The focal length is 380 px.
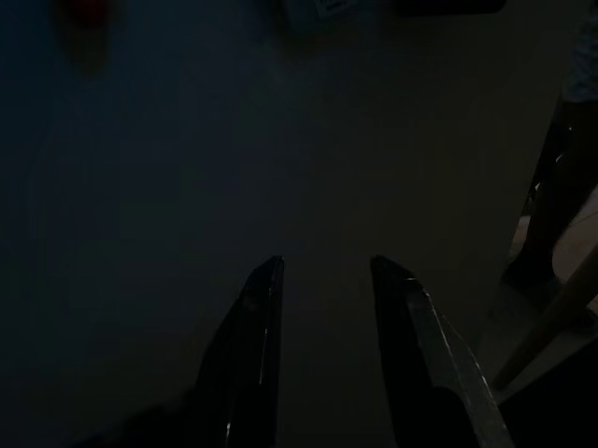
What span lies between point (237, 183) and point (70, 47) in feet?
0.384

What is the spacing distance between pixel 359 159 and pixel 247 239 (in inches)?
4.14

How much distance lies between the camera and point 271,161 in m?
0.254

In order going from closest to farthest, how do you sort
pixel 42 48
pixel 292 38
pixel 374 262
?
pixel 374 262
pixel 42 48
pixel 292 38

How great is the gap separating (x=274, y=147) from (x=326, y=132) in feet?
0.131

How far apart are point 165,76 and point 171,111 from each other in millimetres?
19

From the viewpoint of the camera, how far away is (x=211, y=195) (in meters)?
0.248

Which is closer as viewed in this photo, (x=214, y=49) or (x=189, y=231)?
(x=214, y=49)

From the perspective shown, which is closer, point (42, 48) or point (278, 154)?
point (42, 48)

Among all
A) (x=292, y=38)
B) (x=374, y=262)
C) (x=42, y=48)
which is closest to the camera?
(x=374, y=262)

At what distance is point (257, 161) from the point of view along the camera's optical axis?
250mm

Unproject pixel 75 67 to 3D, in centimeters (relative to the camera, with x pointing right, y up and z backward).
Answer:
(-10.9, 7.7, -17.9)

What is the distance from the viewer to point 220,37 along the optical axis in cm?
20.0

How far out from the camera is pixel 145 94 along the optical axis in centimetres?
19.9

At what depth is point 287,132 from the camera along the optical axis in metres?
0.247

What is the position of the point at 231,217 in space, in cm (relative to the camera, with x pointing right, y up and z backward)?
(-4.8, 0.6, -26.4)

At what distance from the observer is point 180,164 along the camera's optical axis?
228 millimetres

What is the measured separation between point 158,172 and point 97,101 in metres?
0.050

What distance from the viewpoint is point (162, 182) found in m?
0.229

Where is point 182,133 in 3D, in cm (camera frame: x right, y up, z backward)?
(-6.9, 5.5, -21.8)

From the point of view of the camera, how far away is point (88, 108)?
190 millimetres

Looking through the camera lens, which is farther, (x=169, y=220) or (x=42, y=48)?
(x=169, y=220)
